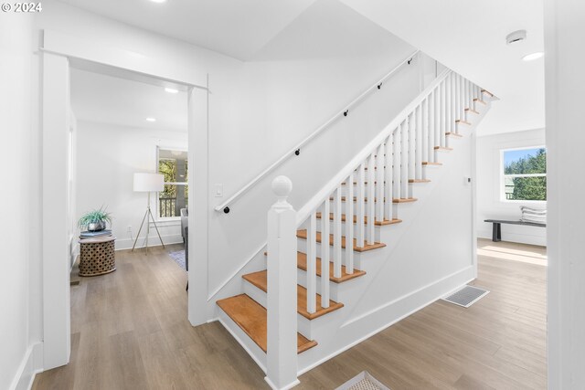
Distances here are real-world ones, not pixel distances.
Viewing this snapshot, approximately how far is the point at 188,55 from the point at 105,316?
2.38 metres

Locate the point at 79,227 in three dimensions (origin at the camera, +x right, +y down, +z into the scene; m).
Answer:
(-3.56, 0.55, 4.51)

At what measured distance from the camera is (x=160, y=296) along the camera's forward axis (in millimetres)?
2830

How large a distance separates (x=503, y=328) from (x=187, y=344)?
2.47m

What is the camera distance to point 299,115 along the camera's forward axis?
290 cm

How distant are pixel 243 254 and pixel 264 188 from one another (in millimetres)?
653

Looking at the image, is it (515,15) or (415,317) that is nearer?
(515,15)

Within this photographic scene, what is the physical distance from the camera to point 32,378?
1.61 metres

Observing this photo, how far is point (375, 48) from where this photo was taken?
325cm

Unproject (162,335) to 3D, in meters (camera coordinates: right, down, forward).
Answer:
(-1.00, 1.09, 2.08)

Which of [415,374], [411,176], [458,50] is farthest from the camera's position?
[411,176]

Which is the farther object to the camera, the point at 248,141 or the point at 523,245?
the point at 523,245

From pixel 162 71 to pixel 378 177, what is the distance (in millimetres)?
1886

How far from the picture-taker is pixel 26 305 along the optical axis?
1.60m

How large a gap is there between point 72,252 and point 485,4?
17.8 feet

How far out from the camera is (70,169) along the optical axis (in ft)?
14.0

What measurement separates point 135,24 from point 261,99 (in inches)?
43.6

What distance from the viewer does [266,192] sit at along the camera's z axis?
104 inches

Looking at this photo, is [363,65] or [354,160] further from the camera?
[363,65]

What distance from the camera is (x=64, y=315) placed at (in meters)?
1.74

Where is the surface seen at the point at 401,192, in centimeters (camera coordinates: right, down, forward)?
(100, -2, 246)

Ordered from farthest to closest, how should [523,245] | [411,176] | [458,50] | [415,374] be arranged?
[523,245] > [411,176] > [458,50] > [415,374]

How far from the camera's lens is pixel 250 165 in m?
2.53
